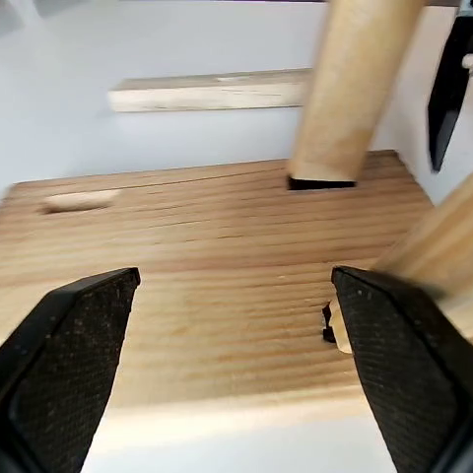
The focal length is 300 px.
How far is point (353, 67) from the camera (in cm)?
14.2
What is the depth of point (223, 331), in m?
0.120
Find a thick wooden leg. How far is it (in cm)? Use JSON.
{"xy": [368, 34], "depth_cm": 13.2}
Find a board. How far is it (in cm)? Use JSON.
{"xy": [236, 251], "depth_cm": 14.6}
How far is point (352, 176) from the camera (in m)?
0.179
